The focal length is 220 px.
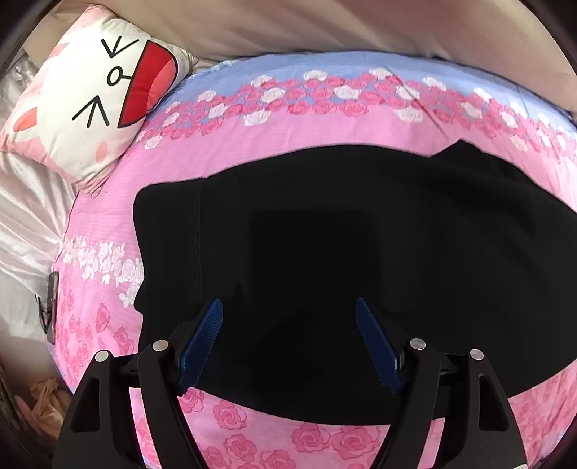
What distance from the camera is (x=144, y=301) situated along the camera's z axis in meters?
0.183

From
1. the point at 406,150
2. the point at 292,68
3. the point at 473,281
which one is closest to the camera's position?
the point at 473,281

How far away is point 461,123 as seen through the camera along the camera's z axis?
20.5cm

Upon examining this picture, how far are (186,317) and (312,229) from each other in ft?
0.419

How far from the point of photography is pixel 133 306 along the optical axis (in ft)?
0.631

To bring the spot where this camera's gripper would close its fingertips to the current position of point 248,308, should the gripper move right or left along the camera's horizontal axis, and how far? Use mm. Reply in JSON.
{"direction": "left", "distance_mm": 30}

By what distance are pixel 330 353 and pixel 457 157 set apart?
0.221 meters

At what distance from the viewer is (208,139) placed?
0.267 m

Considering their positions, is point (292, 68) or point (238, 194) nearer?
point (238, 194)

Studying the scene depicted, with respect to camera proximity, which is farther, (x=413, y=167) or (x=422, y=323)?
(x=413, y=167)

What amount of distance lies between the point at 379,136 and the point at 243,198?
16.7 centimetres

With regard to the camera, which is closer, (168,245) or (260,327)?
(260,327)

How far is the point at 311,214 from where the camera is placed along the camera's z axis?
17.0 centimetres

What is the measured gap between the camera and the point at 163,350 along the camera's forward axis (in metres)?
0.067

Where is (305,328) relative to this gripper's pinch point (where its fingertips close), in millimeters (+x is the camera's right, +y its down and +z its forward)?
(12, 25, 16)

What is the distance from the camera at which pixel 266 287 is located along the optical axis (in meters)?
0.161

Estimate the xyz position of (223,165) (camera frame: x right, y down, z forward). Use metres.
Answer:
(-0.077, -0.091, 0.244)

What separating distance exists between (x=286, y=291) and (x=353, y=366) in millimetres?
72

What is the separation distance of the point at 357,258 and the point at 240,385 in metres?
0.131

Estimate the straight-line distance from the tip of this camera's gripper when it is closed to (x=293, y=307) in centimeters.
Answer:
2.5

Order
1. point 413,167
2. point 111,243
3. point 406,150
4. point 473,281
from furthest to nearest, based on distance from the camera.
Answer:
1. point 111,243
2. point 406,150
3. point 413,167
4. point 473,281

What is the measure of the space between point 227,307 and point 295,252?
68mm

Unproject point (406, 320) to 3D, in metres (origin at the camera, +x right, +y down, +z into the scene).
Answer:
(0.082, 0.054, 0.134)

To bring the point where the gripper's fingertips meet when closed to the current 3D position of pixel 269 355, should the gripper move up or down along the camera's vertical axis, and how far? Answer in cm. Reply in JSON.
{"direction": "down", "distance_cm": 4.7}

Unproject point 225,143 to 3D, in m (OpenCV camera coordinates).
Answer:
(-0.082, -0.126, 0.257)

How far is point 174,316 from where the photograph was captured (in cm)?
17.0

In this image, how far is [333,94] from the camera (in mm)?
254
